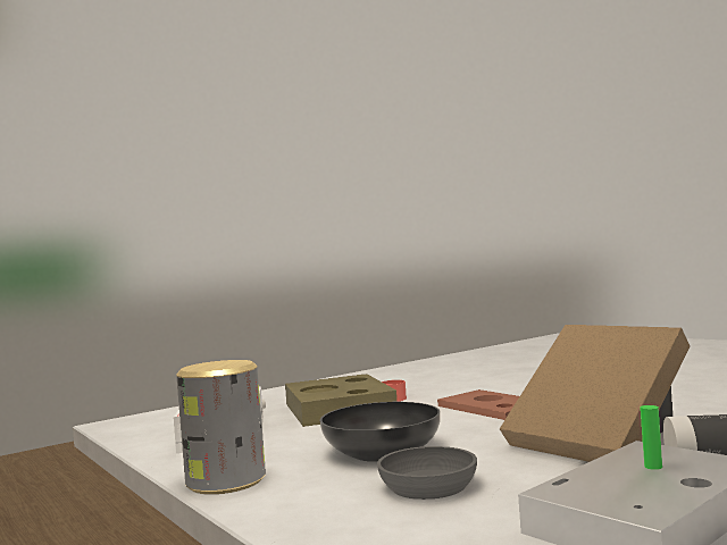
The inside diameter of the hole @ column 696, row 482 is 2.0 centimeters.
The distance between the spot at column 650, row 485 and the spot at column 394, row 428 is 23.7 centimeters.
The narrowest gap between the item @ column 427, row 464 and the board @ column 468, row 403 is 18.9 centimeters.
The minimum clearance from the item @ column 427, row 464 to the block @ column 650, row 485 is 7.7 centimeters.
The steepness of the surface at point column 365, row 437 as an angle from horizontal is 80 degrees.
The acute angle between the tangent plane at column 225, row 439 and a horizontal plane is 90 degrees.
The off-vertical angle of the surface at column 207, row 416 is 0 degrees.
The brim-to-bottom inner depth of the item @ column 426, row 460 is 1.8 centimeters.
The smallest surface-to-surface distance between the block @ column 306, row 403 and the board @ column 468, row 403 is 5.8 centimeters.
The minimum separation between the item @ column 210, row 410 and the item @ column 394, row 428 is 6.1 centimeters.
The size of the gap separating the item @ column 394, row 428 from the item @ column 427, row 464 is 1.6 centimeters.
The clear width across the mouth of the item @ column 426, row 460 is 7.9 centimeters.
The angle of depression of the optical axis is 1 degree.
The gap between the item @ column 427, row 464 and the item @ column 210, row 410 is 11.3 centimeters.
